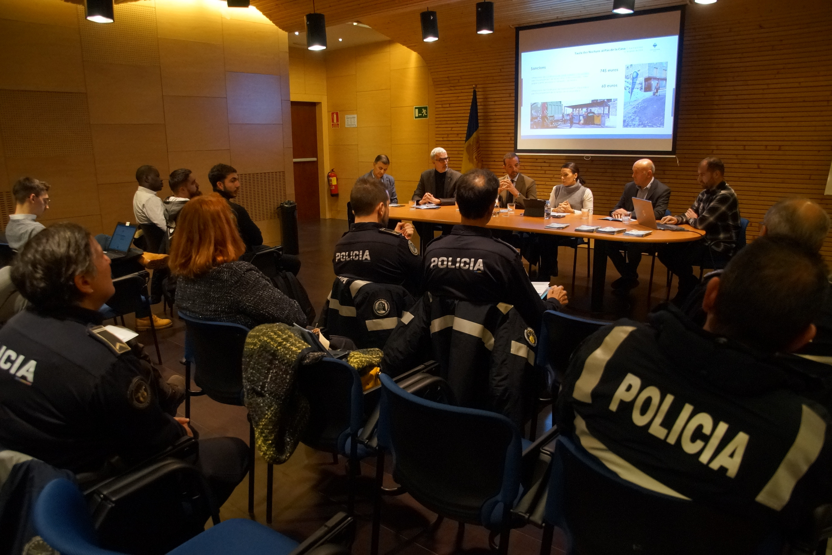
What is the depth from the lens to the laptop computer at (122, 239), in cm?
416.4
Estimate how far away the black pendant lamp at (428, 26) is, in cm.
668.4
